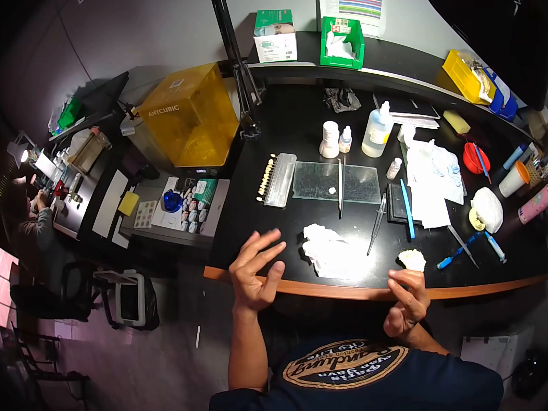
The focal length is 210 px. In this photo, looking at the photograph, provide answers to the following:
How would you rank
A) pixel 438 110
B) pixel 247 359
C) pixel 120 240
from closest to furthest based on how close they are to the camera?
pixel 247 359 < pixel 438 110 < pixel 120 240

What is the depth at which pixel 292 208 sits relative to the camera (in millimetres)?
447

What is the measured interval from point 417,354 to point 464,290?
0.210 meters

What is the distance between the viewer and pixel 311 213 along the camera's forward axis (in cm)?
43.6

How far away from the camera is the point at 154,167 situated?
815 mm

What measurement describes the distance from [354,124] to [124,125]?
809 millimetres

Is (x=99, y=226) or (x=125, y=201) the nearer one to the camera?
(x=99, y=226)

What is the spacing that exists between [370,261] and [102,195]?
3.087ft

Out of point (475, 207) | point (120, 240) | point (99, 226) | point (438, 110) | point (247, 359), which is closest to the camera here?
point (247, 359)

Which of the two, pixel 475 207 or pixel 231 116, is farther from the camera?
pixel 231 116

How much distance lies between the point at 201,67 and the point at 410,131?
65.1cm

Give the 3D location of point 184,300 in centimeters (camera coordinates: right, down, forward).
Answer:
(-55.1, 56.7, 109.7)

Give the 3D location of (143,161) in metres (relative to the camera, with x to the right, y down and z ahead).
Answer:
(-0.593, -0.200, 0.803)

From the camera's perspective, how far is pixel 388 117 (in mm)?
390

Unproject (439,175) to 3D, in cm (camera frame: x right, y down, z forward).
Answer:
(42.4, -8.3, 41.5)

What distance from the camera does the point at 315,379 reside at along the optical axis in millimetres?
226

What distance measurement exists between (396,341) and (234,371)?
33.1cm

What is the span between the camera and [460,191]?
39.4cm

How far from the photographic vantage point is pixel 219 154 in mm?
670

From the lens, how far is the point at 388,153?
498mm

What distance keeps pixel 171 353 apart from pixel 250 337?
1.022 meters

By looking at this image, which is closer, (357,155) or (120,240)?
(357,155)

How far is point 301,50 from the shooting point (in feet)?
1.438
